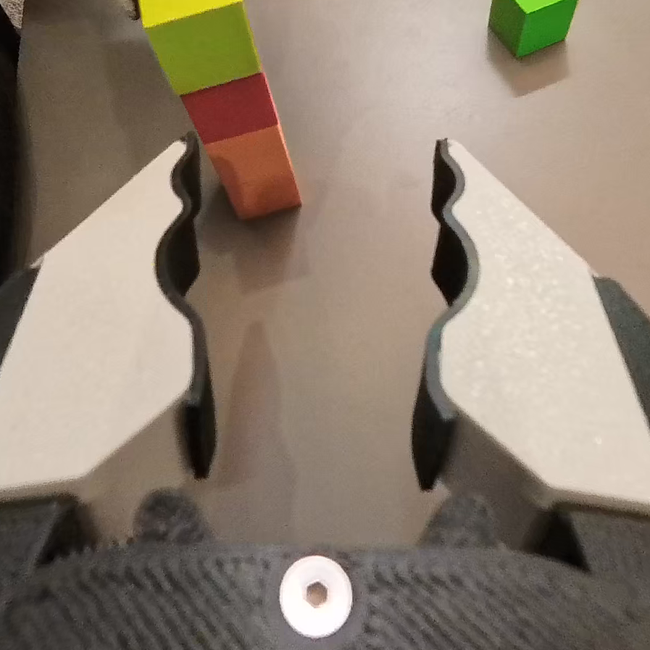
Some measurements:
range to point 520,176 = 21.8 centimeters.
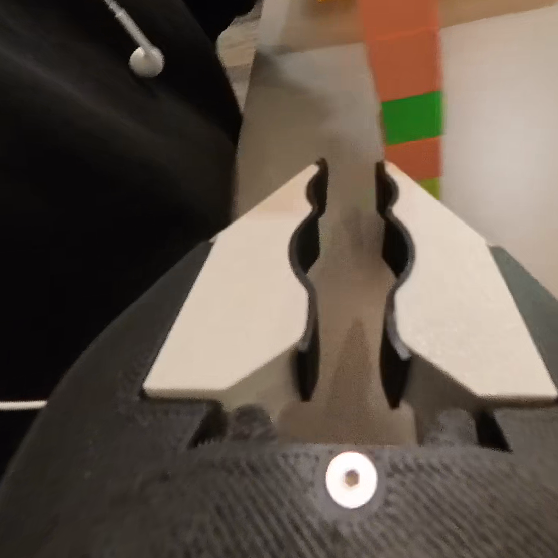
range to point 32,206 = 17.1 centimeters.
